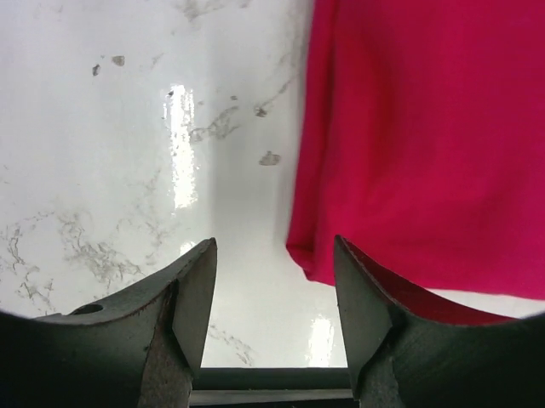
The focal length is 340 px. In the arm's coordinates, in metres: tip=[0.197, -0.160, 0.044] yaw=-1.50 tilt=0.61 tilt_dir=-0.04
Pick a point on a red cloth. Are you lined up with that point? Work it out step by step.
Red cloth: at (422, 157)
Spot straight below the gripper: (268, 219)
Offset right in the picture ≈ 0.077 m
Offset up in the picture ≈ 0.036 m
Picture right, in the arm's axes = (cos(yaw), sin(yaw)) = (cos(-1.50), sin(-1.50)) = (0.071, -0.997)
Picture up, in the arm's axes = (-sin(yaw), cos(yaw)) = (0.997, 0.071)
Move = offset right * picture right + offset up * picture up = 0.077 * (0.071, -0.997) + 0.036 * (0.997, 0.071) = (0.041, -0.074) m
Goal = tip + move = (0.197, -0.160) + (0.041, -0.074) = (0.238, -0.234) m
Distance to move = sqrt(0.041^2 + (-0.074)^2) = 0.085 m
Lined up (within 0.02 m)? 0.085 >= 0.02, so no
